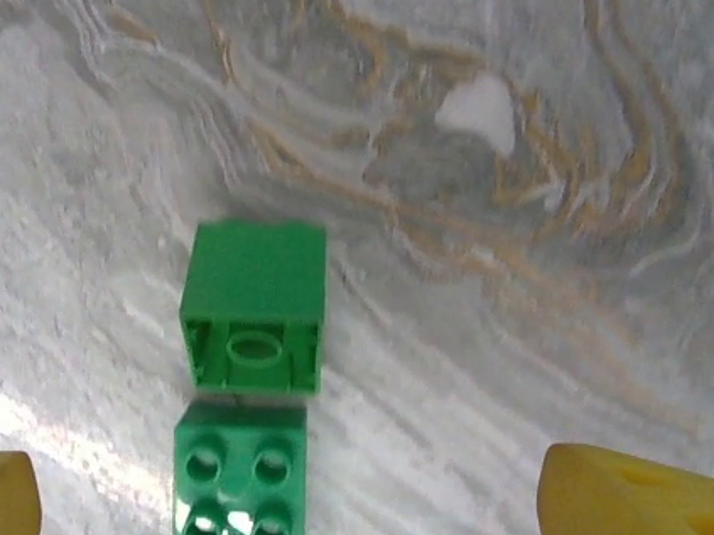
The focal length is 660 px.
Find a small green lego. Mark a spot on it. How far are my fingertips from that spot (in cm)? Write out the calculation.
Where the fingertips would meet: pixel (289, 481), depth ≈ 9.3 cm
Small green lego: pixel (254, 308), depth ≈ 14.3 cm
Ahead = object depth - fingertip depth = 14.3 - 9.3 = 5.0 cm
Right of the fingertips ≈ -0.7 cm
Down from the fingertips ≈ -1.9 cm
Total distance = √(ahead² + right² + down²) = √(5.0² + (-0.7)² + (-1.9)²) = 5.4 cm
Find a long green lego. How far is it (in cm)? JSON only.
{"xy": [243, 529], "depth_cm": 15.6}
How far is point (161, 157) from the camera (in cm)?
17.3
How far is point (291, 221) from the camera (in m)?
0.17
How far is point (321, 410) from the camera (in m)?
0.17
